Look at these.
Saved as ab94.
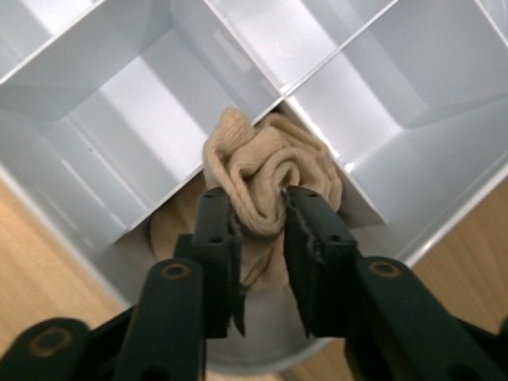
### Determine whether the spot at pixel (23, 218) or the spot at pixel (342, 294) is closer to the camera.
spot at pixel (342, 294)

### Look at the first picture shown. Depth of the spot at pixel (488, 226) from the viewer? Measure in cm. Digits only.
20.3

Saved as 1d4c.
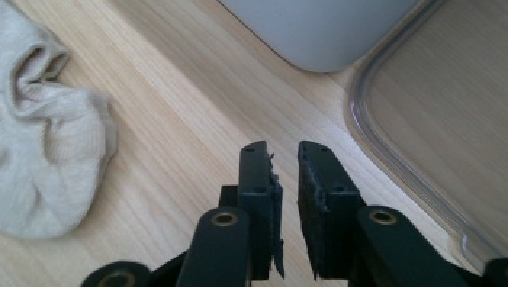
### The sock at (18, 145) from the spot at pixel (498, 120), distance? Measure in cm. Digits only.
25.6

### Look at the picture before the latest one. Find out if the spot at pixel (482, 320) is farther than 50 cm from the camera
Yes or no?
no

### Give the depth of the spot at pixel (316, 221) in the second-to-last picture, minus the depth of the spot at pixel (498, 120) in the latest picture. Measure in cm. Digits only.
-9.4

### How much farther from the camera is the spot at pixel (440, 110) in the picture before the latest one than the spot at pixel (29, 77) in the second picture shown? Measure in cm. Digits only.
2.7

